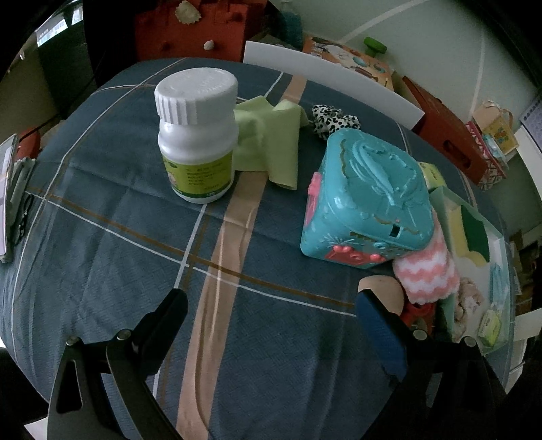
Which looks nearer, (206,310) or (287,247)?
(206,310)

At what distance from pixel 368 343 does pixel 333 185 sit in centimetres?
13.7

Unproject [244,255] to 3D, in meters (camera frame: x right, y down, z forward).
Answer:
(-0.020, 0.017, 0.158)

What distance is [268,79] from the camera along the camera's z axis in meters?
0.266

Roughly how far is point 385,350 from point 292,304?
0.087 meters

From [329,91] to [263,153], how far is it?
23.4cm

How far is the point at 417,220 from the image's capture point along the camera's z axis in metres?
0.099

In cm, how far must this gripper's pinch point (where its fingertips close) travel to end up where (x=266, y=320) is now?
3.1

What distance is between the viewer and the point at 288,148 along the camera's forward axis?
175mm

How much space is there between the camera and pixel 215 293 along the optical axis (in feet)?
0.468

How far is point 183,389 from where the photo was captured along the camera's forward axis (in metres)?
0.109

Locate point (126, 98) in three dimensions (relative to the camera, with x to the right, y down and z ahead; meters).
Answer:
(-0.203, -0.191, 0.196)

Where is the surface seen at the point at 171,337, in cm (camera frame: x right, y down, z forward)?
(-4.6, 4.9, 8.0)

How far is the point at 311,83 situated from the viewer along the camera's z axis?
0.289 m

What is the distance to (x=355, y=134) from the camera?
117mm

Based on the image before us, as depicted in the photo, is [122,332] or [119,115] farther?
[119,115]

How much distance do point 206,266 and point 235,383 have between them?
0.091 m

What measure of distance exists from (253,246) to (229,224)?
0.086ft

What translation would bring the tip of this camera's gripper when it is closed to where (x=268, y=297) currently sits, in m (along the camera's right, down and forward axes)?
(-0.001, 0.013, 0.018)

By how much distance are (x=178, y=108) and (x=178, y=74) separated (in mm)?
36

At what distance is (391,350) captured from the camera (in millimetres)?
65

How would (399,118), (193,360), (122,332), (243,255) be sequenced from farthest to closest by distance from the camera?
(399,118) → (243,255) → (193,360) → (122,332)

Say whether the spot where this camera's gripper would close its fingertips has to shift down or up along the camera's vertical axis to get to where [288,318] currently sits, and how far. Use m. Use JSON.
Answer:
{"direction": "down", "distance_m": 0.029}

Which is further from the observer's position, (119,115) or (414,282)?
(119,115)

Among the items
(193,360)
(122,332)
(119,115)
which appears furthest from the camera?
(119,115)

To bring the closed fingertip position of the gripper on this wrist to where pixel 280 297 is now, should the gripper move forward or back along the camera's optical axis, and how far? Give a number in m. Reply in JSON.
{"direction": "forward", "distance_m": 0.020}

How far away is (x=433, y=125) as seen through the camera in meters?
0.346
